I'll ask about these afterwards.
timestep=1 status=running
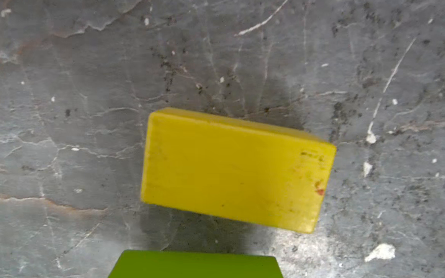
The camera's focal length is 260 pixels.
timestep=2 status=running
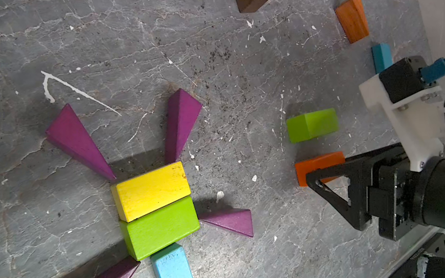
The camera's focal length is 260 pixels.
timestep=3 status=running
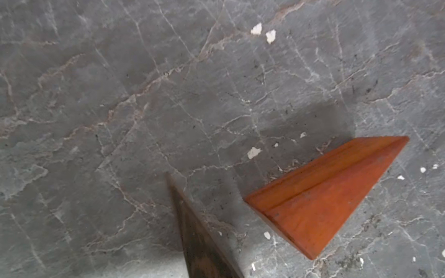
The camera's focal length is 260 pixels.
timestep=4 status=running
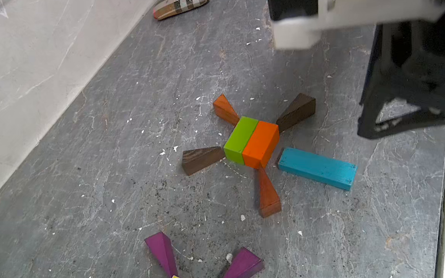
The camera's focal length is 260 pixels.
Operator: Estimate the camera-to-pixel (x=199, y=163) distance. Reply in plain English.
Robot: Maybe 15.2 inches.
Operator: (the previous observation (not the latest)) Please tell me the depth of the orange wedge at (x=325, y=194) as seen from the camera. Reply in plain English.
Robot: Maybe 3.9 inches.
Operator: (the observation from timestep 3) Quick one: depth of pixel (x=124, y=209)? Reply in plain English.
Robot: It's 4.2 inches away.
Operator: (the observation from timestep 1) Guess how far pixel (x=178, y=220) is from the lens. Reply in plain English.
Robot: Roughly 4.6 inches.
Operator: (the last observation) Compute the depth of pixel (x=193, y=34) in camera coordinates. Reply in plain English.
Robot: I'd say 24.5 inches.
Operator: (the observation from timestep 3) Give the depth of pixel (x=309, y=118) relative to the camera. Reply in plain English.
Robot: It's about 5.1 inches away.
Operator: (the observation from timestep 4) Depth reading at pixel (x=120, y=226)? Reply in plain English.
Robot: Depth: 14.5 inches.
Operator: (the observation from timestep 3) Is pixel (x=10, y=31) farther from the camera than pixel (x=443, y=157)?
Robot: No.
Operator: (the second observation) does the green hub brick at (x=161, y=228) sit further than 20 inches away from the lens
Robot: No.
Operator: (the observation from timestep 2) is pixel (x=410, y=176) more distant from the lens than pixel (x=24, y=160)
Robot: Yes.
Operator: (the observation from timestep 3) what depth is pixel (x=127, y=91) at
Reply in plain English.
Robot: Approximately 4.3 inches.
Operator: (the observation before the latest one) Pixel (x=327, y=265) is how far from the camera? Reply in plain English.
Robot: It's roughly 5.1 inches from the lens.
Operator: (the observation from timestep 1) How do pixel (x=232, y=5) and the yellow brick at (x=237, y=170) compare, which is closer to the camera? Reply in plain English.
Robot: Should be the yellow brick at (x=237, y=170).
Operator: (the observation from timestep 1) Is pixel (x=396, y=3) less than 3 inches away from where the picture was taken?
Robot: No.
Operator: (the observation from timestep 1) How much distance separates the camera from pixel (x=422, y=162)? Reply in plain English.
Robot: Somewhere near 4.5 inches.
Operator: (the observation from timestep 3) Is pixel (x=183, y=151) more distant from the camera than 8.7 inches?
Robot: No.
